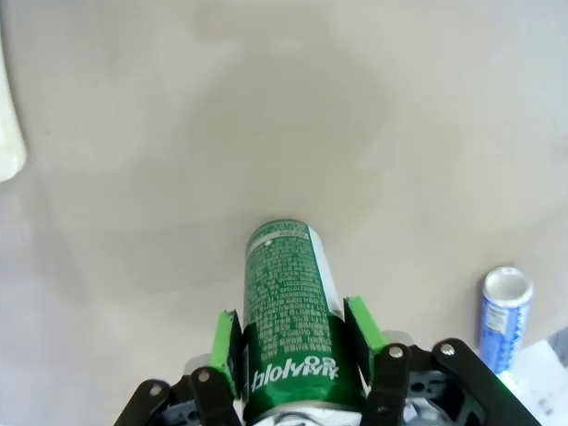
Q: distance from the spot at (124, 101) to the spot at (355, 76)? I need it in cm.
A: Around 14.4 centimeters, point to point.
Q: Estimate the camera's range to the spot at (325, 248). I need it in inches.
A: Its depth is about 9.7 inches.
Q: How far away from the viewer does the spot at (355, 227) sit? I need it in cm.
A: The spot at (355, 227) sits about 24.3 centimeters away.
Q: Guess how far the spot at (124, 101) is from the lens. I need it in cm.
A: Approximately 18.3 centimeters.
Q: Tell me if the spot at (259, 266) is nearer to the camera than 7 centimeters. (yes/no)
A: no
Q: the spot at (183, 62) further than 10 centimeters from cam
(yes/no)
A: yes
